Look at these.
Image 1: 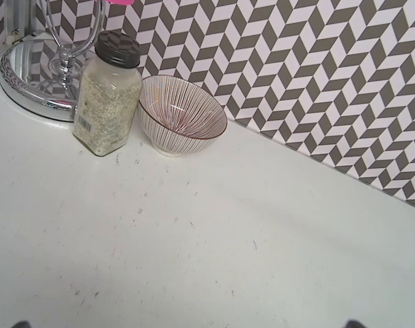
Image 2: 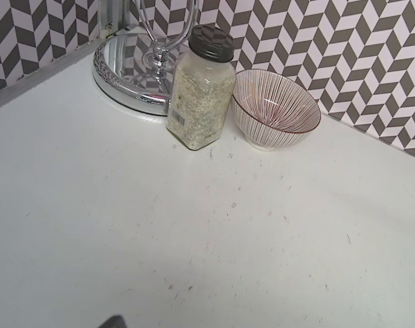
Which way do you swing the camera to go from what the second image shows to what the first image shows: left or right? right
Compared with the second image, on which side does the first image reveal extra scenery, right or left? right
